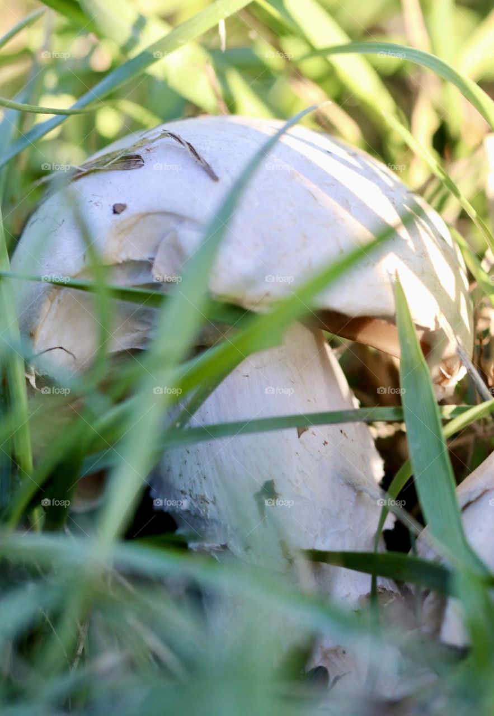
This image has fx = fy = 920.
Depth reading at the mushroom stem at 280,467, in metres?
0.188m.

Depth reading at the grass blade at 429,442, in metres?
0.154m.

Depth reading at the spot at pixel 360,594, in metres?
0.180m.

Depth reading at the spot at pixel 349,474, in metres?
0.191m.

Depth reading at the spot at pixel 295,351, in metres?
0.193m.

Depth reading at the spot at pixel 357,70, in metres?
0.252m.

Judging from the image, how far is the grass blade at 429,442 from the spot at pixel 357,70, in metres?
0.135m.

